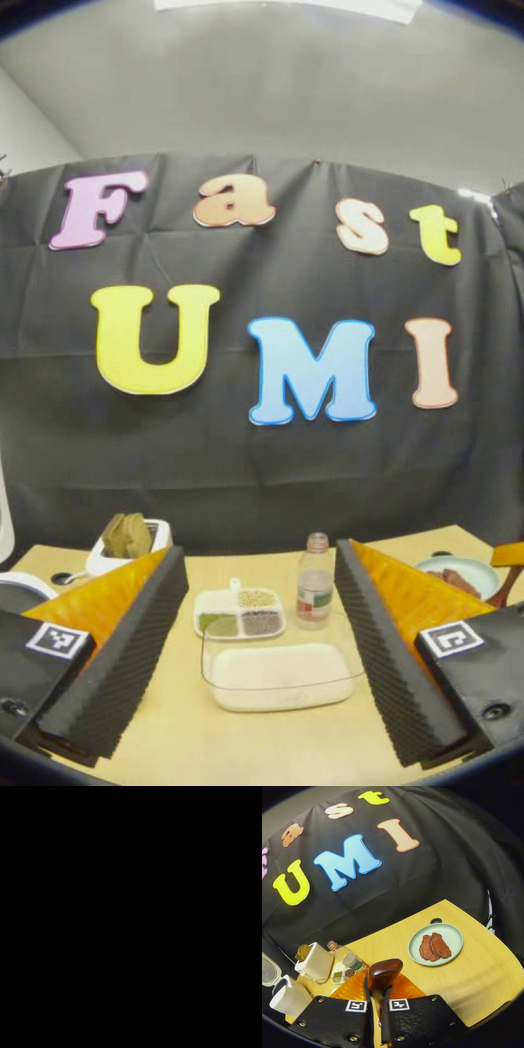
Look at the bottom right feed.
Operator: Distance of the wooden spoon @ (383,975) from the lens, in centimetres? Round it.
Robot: 8 cm.
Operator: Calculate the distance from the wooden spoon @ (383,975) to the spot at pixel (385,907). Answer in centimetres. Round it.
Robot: 63 cm.
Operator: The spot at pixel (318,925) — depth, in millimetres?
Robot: 711 mm.
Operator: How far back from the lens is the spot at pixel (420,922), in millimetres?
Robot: 546 mm.
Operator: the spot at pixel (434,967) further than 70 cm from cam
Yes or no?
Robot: No.
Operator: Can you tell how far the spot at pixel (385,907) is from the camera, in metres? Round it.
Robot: 0.70 m.
